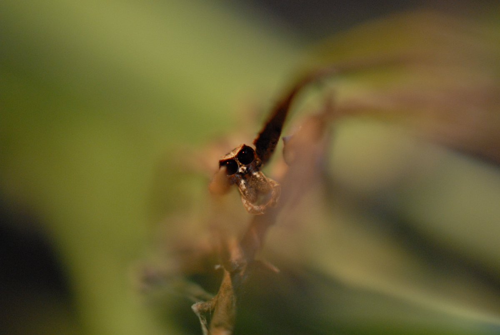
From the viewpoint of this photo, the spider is 1.9 inches away.
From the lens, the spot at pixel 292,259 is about 2.4 inches away.
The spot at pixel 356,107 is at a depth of 2.4 inches.
